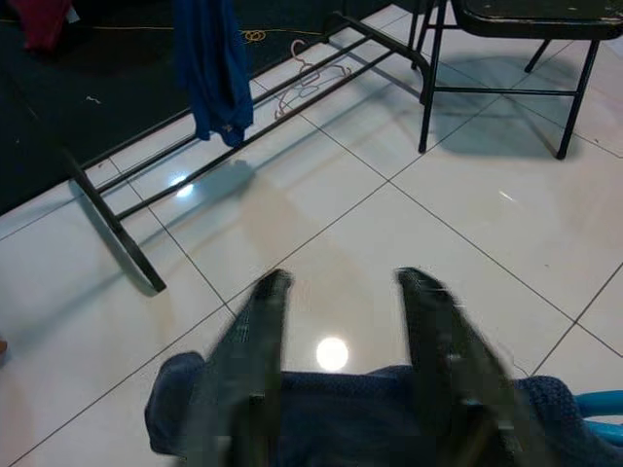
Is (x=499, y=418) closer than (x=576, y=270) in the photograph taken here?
Yes

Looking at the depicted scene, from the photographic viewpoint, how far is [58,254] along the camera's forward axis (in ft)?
3.107

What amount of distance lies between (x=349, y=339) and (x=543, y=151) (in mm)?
811

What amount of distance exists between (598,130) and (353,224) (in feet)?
2.776

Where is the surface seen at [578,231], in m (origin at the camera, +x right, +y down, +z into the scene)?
(0.674, 0.003, 0.995)

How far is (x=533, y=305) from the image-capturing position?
2.928ft

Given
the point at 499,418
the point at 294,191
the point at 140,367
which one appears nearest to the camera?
the point at 499,418

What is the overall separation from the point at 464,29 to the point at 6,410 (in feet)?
4.115

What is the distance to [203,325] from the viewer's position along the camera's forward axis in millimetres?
856

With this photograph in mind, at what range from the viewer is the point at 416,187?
1.047m

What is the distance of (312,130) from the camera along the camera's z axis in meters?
1.160

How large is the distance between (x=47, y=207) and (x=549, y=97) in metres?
1.536

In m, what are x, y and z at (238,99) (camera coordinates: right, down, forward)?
(-0.164, -0.279, 0.836)

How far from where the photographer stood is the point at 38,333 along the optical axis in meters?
0.855

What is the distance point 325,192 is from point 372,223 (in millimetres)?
150

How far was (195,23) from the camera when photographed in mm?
709

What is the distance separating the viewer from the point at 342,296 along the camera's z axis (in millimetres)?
891

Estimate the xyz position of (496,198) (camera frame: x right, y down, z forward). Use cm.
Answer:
(48.4, -8.3, 104.1)

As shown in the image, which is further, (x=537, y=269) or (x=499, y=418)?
(x=537, y=269)

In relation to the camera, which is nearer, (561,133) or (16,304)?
(16,304)

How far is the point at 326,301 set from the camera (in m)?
0.885

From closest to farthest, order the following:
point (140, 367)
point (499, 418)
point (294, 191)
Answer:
point (499, 418), point (140, 367), point (294, 191)

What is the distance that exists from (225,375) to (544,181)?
1.208 meters
